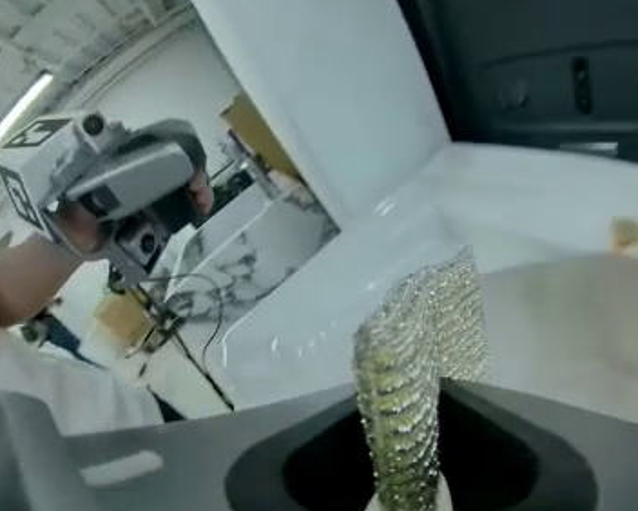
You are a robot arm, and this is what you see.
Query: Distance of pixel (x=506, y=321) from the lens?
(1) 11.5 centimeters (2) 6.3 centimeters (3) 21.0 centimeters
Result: (3) 21.0 centimeters
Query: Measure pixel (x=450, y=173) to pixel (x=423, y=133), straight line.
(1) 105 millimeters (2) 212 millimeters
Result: (1) 105 millimeters
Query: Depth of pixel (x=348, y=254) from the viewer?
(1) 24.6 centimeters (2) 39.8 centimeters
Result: (2) 39.8 centimeters
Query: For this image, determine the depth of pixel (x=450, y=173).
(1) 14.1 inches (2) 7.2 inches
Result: (1) 14.1 inches
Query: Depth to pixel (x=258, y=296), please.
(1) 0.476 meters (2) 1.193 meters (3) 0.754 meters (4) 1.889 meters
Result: (3) 0.754 meters
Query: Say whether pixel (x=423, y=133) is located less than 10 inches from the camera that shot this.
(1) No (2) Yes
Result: (1) No
